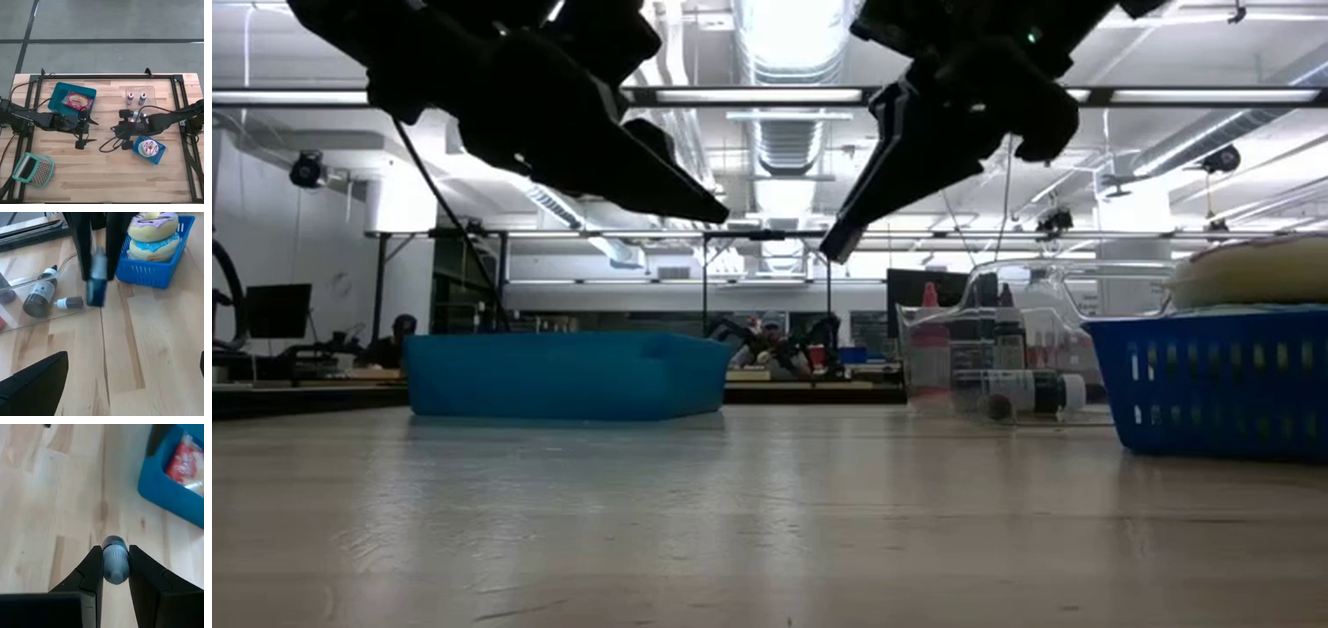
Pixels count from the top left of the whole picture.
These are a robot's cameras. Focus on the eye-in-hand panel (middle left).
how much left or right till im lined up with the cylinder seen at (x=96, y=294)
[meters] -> Left: 0.027 meters
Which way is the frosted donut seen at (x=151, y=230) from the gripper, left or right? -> Right
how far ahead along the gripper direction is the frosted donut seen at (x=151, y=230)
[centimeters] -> 22.2 centimeters
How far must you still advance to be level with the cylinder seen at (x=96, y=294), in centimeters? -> 5.9 centimeters
